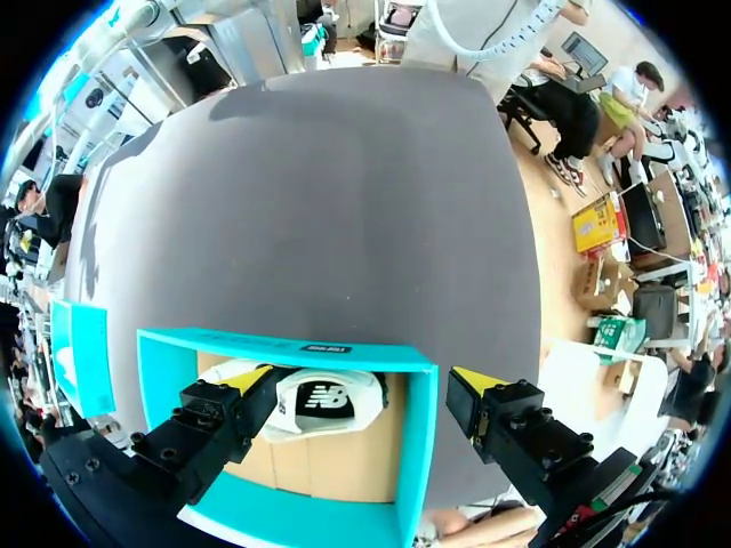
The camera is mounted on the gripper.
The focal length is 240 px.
For this photo, is point (515, 219) or the white shoe seen at (326, 400) closer to the camera? Answer in a sentence.
Comparing how far point (515, 219) and the white shoe seen at (326, 400) are from the camera, the nearer is the white shoe seen at (326, 400).

For this photo, is point (400, 432) or point (524, 127) closer to the camera? Answer in a sentence.
Comparing how far point (400, 432) and point (524, 127) are from the camera, the nearer is point (400, 432).

For this photo, is point (270, 299) or point (284, 128) closer to the camera? Answer in a sentence.
Comparing how far point (270, 299) and point (284, 128) are from the camera, the nearer is point (270, 299).

Can you estimate how far the white shoe seen at (326, 400) is from point (403, 255) in centimetres? Answer in a sentence.
Measured point to point, point (403, 255) and the white shoe seen at (326, 400) are 23.2 centimeters apart.

What is the distance between the camera and point (486, 270) in centimetres? Answer in a sentence.
Point (486, 270) appears at a camera distance of 34.7 centimeters.

What distance separates point (486, 270) from point (515, 219) in centimetres? Answer in a sentence.
The vector from point (486, 270) to point (515, 219) has a length of 12.0 centimeters.

Estimate the camera's range to point (403, 255). I need it in centimetres. Answer in a sentence.
From the look of it, point (403, 255) is 35.6 centimeters from the camera.

